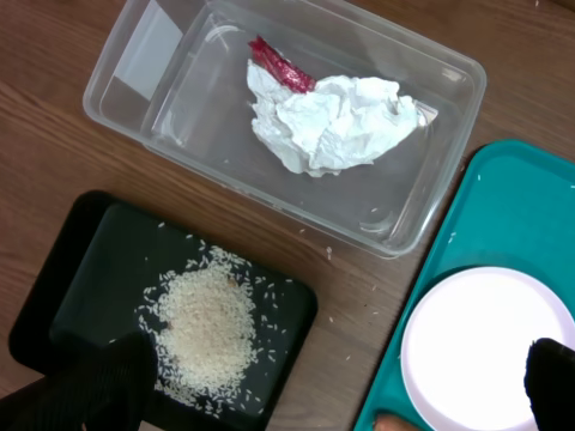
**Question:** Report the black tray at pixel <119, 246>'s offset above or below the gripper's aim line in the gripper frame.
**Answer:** 143 mm down

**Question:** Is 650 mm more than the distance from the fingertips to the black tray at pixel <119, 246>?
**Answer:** yes

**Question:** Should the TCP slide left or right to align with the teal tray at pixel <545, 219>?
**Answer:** right

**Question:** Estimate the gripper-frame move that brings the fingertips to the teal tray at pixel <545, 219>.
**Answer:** 223 mm right, then 118 mm down, then 311 mm forward

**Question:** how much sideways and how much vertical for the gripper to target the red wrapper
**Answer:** 54 mm left, then 27 mm up

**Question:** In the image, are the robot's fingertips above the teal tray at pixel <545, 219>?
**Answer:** no

